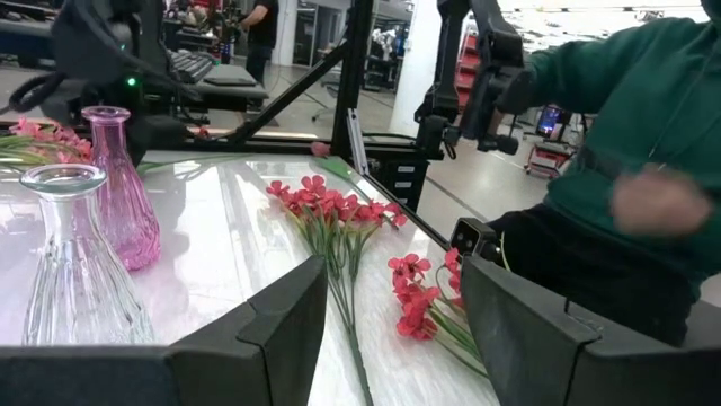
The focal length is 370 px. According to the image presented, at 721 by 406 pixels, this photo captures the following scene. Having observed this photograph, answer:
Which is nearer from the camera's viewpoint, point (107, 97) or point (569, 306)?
point (569, 306)

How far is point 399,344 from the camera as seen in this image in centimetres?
33.8

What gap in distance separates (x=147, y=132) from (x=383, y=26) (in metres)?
4.335

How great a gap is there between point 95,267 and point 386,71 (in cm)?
455.3

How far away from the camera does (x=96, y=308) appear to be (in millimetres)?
217

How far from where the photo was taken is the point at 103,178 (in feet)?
0.649

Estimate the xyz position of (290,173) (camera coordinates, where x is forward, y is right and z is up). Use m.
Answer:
(0.698, -0.140, 0.065)

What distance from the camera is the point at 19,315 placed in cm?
29.5

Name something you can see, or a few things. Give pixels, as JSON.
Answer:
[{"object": "green sleeve", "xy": [575, 79]}]

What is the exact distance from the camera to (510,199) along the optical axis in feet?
9.990

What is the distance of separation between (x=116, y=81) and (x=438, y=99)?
0.673m

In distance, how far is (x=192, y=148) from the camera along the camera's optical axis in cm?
70.6

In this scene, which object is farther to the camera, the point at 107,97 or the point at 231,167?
the point at 231,167

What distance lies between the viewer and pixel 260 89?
118.5cm

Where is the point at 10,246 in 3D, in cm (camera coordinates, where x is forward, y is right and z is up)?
(36.7, -35.8, -4.0)

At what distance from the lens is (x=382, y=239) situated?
503mm

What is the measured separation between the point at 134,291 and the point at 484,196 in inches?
117.29

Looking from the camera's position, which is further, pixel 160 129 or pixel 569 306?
pixel 160 129
